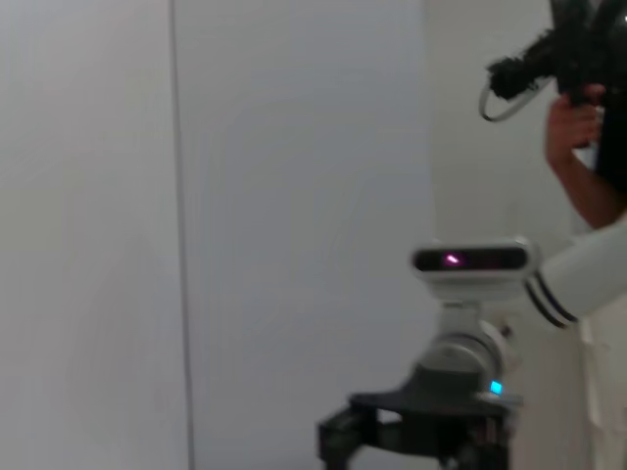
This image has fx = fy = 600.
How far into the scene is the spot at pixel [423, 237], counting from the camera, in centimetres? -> 87.6 cm
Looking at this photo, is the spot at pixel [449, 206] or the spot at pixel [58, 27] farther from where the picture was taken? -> the spot at pixel [449, 206]
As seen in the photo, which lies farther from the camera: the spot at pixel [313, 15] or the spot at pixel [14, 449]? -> the spot at pixel [313, 15]
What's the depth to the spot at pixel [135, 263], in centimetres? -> 79.0 cm
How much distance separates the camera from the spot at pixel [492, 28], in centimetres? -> 185.8 cm
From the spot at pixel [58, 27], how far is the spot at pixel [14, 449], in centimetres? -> 45.9 cm
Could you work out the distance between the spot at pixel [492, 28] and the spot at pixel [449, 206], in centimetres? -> 57.0 cm
